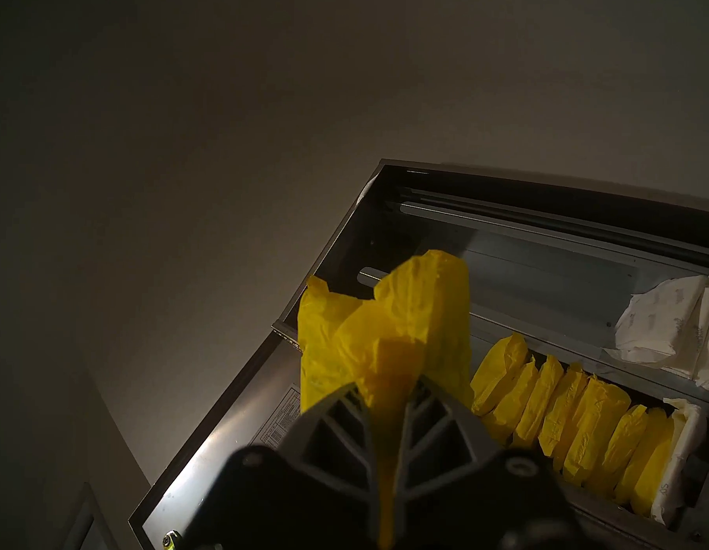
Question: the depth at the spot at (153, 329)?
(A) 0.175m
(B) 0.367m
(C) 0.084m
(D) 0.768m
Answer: D

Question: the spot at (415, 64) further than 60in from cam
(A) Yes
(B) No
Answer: B

